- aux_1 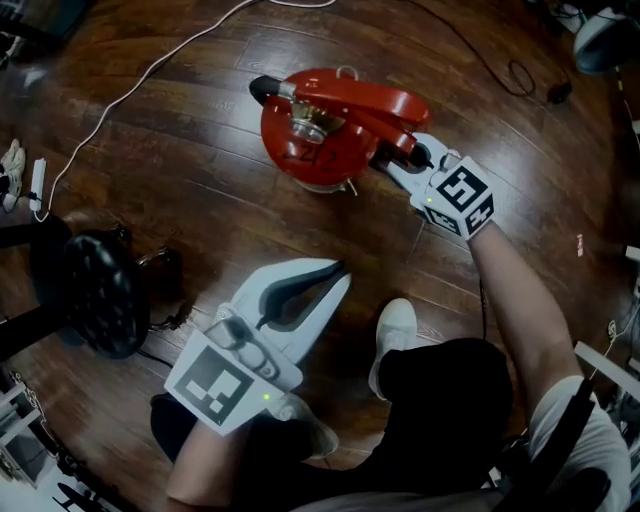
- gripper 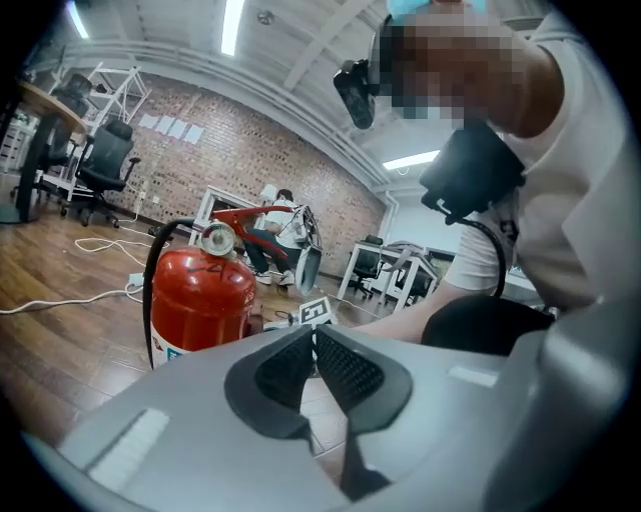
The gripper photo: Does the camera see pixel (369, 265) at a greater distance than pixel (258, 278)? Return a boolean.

true

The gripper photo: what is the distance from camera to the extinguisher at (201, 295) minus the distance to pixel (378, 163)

-2.28 m

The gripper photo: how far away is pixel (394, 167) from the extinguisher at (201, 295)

2.58 m

